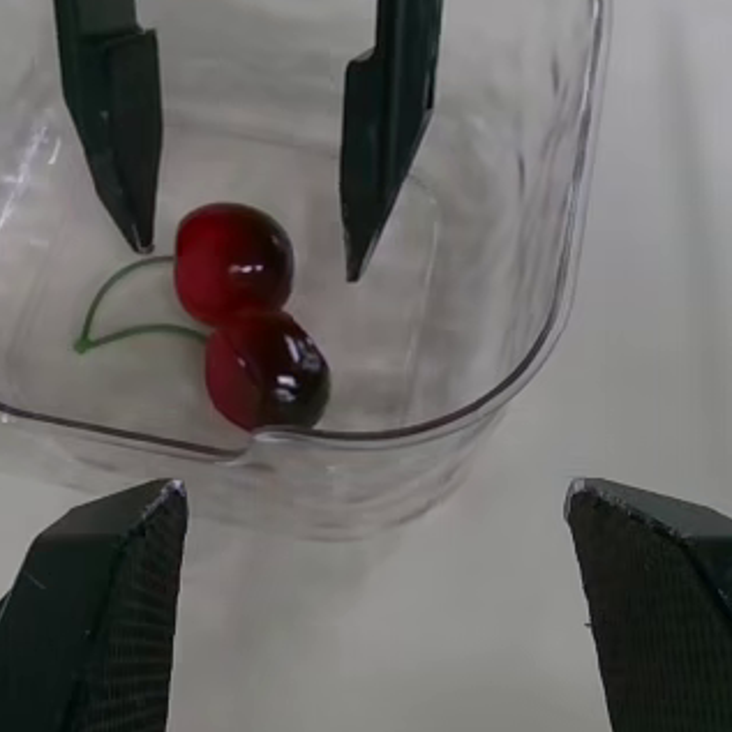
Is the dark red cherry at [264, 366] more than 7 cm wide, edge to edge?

no

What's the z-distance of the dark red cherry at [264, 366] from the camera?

approximately 21.2 cm

